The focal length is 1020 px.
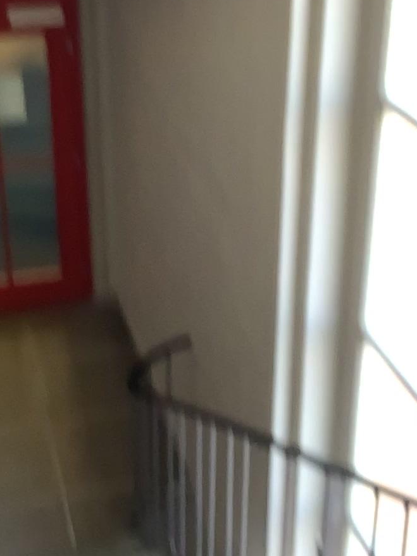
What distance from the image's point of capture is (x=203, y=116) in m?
4.34

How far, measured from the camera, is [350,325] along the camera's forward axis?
3.65 metres

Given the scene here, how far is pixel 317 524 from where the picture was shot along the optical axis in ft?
10.2

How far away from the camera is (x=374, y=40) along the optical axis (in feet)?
10.5

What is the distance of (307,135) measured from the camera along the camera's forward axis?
343 cm

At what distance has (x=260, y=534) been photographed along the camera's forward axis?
11.9 ft

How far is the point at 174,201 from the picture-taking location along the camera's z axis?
4.92 m

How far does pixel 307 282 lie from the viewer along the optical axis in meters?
3.63
